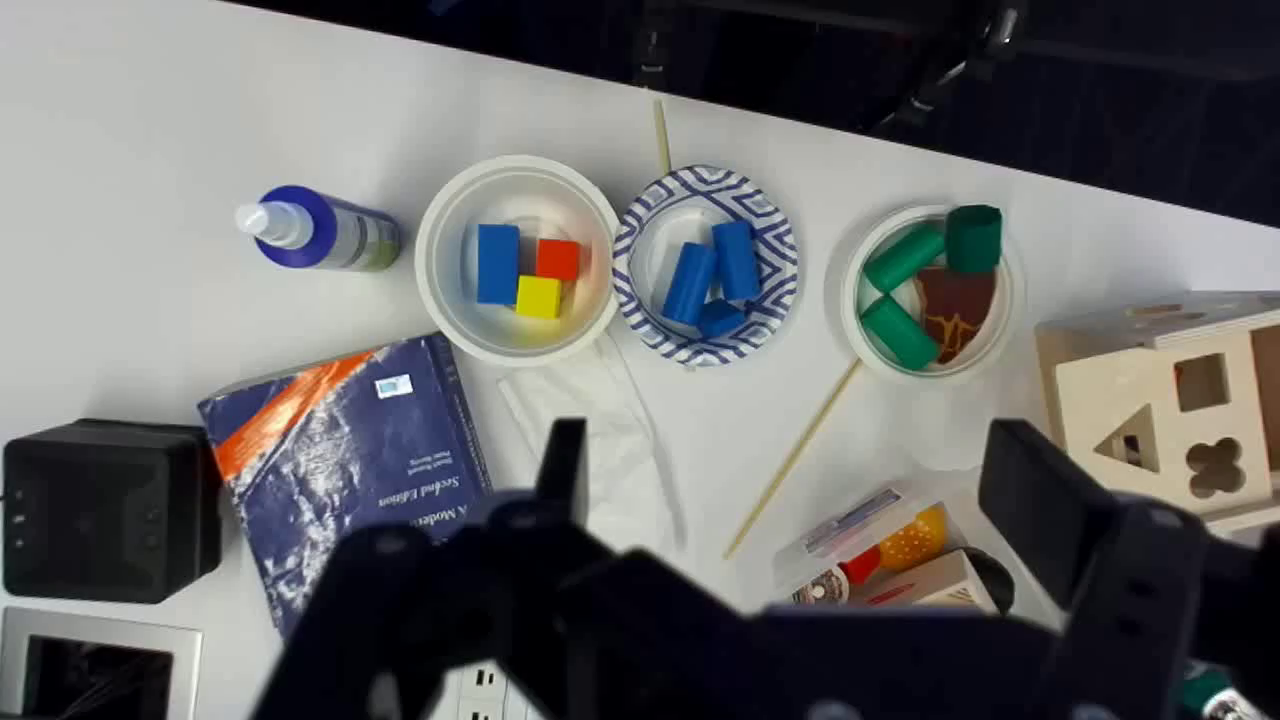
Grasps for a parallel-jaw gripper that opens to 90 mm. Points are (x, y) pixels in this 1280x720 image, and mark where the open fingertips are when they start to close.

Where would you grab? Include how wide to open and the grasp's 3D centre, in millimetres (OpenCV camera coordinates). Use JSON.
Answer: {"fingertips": [[280, 276], [289, 174]], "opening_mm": 60, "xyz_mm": [-211, -81, 430]}

